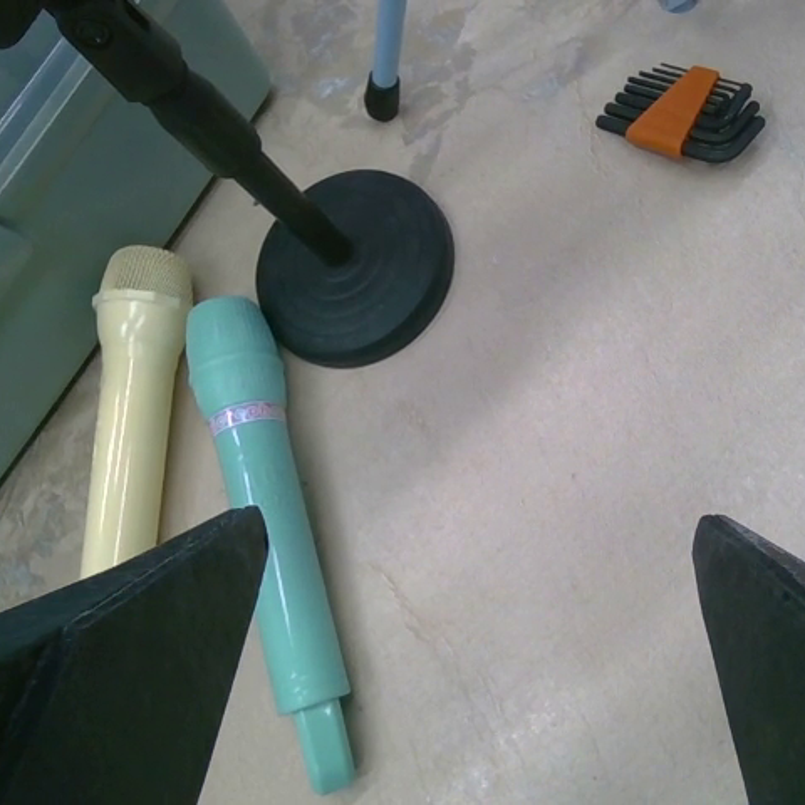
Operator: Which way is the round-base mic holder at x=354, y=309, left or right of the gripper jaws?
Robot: Hmm, left.
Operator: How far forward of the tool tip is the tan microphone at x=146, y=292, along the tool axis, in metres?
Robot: That'd be 0.208 m.
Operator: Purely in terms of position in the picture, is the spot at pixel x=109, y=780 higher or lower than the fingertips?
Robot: In the picture, the spot at pixel x=109, y=780 appears lower than the fingertips.
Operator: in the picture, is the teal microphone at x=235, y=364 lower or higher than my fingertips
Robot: The teal microphone at x=235, y=364 is higher in the picture.
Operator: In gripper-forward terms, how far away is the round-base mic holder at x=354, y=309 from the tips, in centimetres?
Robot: Approximately 19.9 cm.
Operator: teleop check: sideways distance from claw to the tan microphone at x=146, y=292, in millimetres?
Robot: Close to 181 mm to the left.
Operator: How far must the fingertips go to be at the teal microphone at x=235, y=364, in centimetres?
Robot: I'd put it at 24.1 cm.
